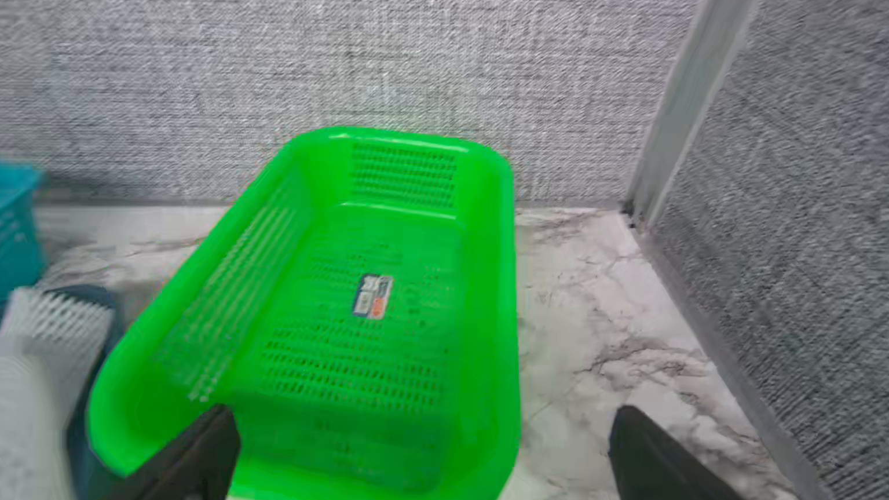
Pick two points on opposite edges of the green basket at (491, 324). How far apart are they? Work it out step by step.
Physical size ≈ 26.3 cm
Edge pixels: (172, 278), (518, 359)
Size in pixels = √((518 − 172)² + (359 − 278)²) = 355 px
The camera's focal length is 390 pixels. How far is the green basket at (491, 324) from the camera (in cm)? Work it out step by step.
Distance = focal length × physical size / size in pixels = 390 × 26.3 / 355 = 28.9 cm
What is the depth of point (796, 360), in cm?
35.5
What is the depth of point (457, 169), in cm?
47.0
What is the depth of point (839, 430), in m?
0.320
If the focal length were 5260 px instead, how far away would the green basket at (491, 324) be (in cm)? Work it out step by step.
Distance = focal length × physical size / size in pixels = 5260 × 26.3 / 355 = 389.7 cm
